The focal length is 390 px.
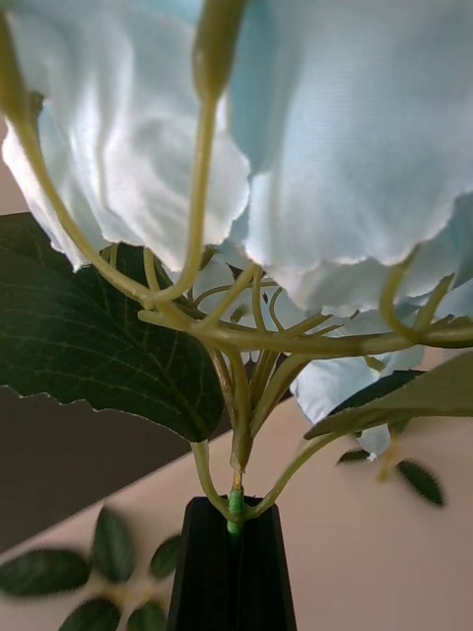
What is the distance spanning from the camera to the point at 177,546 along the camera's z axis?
29.4 cm

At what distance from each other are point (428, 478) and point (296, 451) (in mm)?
117

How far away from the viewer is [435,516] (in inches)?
12.58

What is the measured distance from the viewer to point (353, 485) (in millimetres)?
334

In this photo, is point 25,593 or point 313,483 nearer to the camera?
point 25,593

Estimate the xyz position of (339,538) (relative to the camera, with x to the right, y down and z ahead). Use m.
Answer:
(0.084, 0.178, 0.305)

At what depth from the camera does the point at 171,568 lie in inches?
11.20

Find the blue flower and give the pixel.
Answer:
[296, 149]

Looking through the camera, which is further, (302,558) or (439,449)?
(439,449)

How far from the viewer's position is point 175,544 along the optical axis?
0.968ft

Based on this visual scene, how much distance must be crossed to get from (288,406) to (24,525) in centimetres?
25.3

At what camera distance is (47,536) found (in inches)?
11.84

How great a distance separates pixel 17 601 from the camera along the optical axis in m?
0.27

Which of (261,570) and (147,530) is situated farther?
(147,530)

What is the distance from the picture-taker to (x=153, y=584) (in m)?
0.28

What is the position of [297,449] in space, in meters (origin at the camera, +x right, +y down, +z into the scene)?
(0.057, 0.122, 0.352)

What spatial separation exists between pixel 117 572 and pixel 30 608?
0.06 meters

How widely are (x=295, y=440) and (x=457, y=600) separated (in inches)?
6.41
